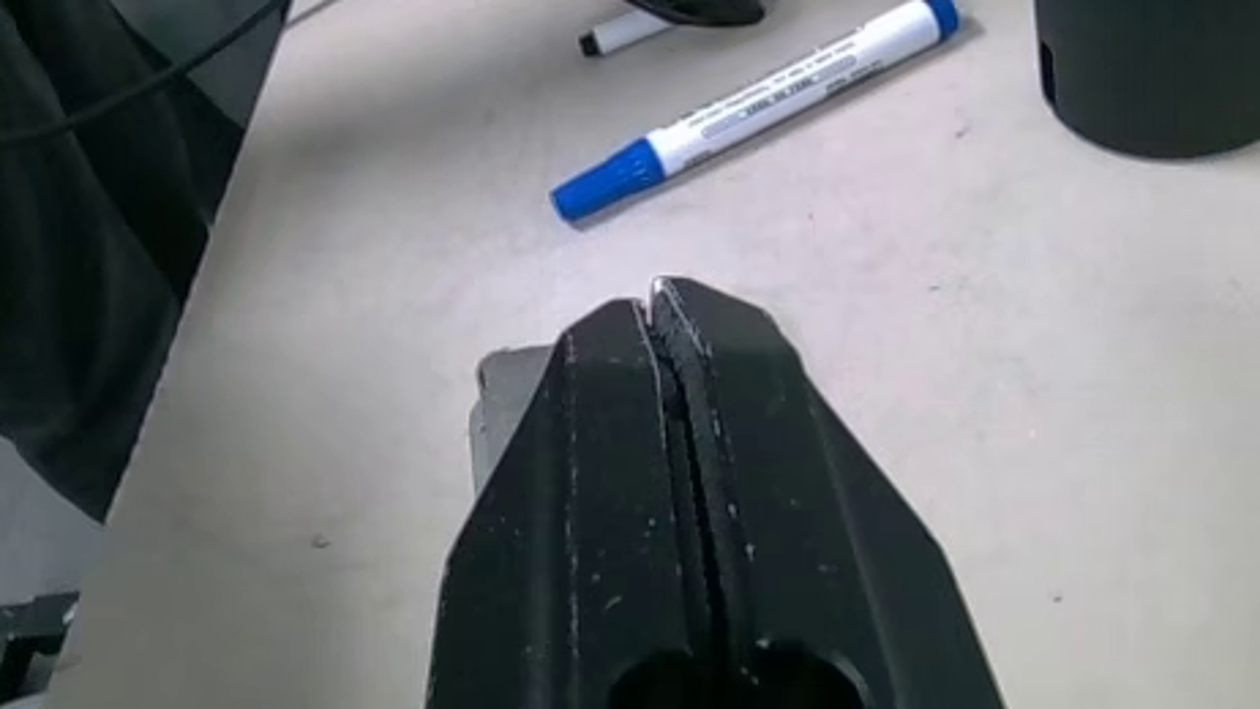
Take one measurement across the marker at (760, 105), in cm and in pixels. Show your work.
Real size ~ 12.1 cm
Endpoints: (558, 206), (956, 8)
Size in pixels = sqrt((956 - 558)**2 + (206 - 8)**2) = 445 px
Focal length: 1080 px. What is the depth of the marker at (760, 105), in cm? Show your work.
Distance = focal length * real size / size in pixels = 1080 * 12.1 / 445 = 29.4 cm
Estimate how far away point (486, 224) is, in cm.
30.5
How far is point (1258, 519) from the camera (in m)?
0.184
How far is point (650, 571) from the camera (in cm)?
6.3
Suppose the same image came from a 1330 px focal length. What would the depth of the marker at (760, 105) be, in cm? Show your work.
Distance = focal length * real size / size in pixels = 1330 * 12.1 / 445 = 36.2 cm
